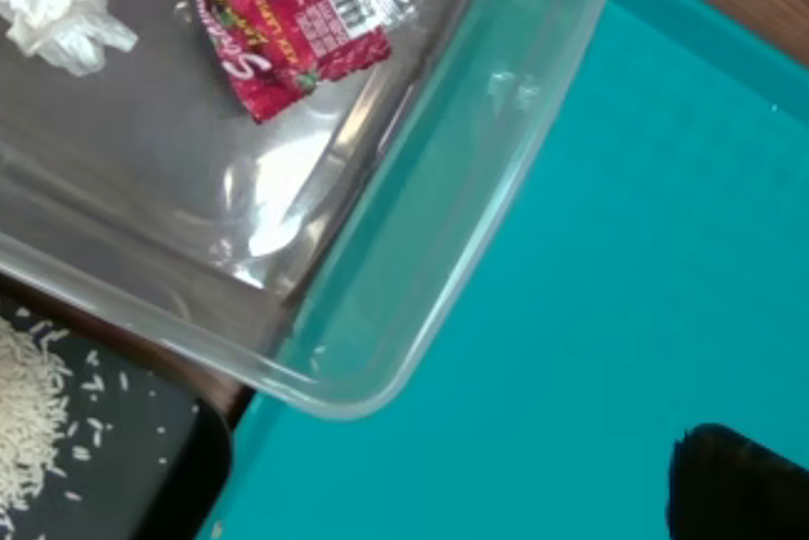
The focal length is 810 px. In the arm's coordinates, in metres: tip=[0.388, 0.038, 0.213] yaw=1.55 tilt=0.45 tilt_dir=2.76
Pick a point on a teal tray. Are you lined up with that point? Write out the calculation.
Teal tray: pixel (752, 272)
Spot straight below the gripper: (187, 237)
Error right in the picture ≈ 0.244 m
Error up in the picture ≈ -0.017 m
Picture right, in the arm's axes = (cos(yaw), sin(yaw)) = (cos(1.55), sin(1.55)) = (0.021, 1.000)
Picture up, in the arm's axes = (-sin(yaw), cos(yaw)) = (-1.000, 0.021)
Move = error right × picture right + error up × picture up = 0.244 × (0.021, 1.000) + (-0.017) × (-1.000, 0.021) = (0.022, 0.244) m
Goal = tip + move = (0.388, 0.038) + (0.022, 0.244) = (0.410, 0.282) m
Distance to move = √(0.022² + 0.244²) = 0.245 m
Lined up (within 0.02 m)? 0.245 ≥ 0.02, so no
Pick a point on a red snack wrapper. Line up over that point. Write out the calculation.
Red snack wrapper: pixel (299, 3)
Spot straight below the gripper: (187, 237)
Error right in the picture ≈ 0.037 m
Error up in the picture ≈ 0.086 m
Picture right, in the arm's axes = (cos(yaw), sin(yaw)) = (cos(1.55), sin(1.55)) = (0.021, 1.000)
Picture up, in the arm's axes = (-sin(yaw), cos(yaw)) = (-1.000, 0.021)
Move = error right × picture right + error up × picture up = 0.037 × (0.021, 1.000) + 0.086 × (-1.000, 0.021) = (-0.085, 0.039) m
Goal = tip + move = (0.388, 0.038) + (-0.085, 0.039) = (0.303, 0.077) m
Distance to move = √((-0.085)² + 0.039²) = 0.094 m
Lined up to begin with (within 0.02 m)? 0.094 ≥ 0.02, so no
